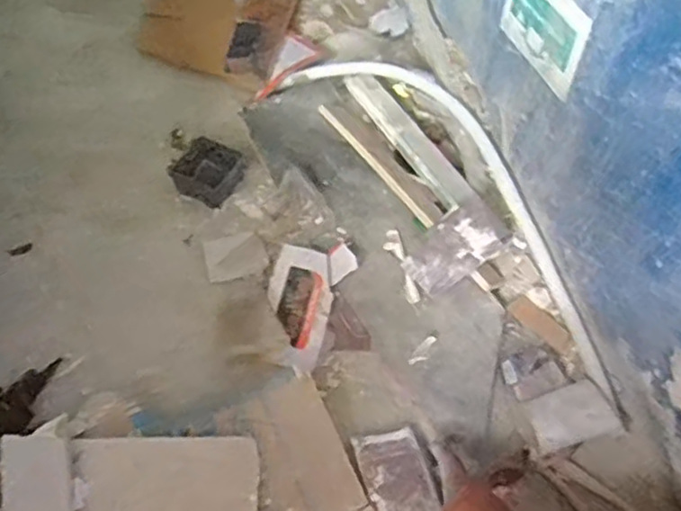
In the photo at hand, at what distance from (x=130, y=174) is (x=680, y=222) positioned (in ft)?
2.224

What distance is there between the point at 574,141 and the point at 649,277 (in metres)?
0.166

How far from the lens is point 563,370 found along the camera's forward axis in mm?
755

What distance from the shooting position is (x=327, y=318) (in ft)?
2.593

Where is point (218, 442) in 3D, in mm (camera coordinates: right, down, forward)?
(-120, 183, 651)

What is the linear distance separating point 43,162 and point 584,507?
2.647ft

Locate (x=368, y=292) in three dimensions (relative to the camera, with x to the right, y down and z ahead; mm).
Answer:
(34, 46, 809)

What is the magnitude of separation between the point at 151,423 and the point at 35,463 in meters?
0.115

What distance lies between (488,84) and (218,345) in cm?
47.8

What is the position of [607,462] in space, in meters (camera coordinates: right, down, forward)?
(0.290, 0.225, 0.718)

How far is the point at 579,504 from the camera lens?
0.696 m

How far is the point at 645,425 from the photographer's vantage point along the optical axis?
72.1cm

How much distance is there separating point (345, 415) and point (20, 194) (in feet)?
1.736

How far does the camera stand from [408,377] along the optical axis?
749mm

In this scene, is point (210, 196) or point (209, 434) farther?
point (210, 196)

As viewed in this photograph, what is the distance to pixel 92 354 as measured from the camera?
0.758m

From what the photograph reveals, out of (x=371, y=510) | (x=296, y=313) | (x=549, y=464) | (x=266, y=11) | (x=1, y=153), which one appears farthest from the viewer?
(x=266, y=11)

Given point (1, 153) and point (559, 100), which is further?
point (1, 153)

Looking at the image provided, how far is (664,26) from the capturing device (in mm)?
550

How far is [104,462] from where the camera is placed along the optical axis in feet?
2.032

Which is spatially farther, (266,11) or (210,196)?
(266,11)

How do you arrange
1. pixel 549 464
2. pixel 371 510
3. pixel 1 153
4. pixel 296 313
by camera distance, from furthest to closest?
pixel 1 153 → pixel 296 313 → pixel 549 464 → pixel 371 510

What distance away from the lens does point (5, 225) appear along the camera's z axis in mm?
855
